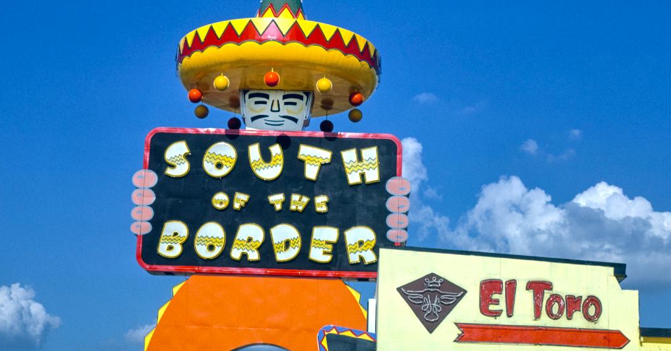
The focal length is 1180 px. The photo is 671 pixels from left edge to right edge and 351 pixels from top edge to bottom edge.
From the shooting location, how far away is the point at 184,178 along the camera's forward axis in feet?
103

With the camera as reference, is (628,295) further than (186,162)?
No

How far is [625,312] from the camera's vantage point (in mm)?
25000

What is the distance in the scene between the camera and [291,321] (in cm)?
3015

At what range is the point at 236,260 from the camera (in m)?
31.0

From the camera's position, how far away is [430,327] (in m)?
24.5

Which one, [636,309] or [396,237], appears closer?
[636,309]

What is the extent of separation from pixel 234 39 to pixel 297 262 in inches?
238

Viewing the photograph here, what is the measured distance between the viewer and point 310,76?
31.4 meters

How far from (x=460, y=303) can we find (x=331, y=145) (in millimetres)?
8334

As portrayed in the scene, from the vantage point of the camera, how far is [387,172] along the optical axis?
1241 inches

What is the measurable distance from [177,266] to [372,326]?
5358mm

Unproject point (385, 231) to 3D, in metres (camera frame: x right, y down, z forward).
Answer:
(1.31, 1.46, 31.07)

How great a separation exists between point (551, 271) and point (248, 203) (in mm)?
9454

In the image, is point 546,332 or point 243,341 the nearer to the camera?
point 546,332

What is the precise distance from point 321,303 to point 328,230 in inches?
80.6

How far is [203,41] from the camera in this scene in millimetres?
31202

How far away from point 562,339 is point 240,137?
11.1 metres

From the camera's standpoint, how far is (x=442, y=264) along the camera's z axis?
24844 mm

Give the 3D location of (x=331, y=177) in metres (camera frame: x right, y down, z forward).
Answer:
(-0.10, 0.06, 31.58)

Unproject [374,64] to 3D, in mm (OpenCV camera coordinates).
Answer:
(1076, -3050, 32258)
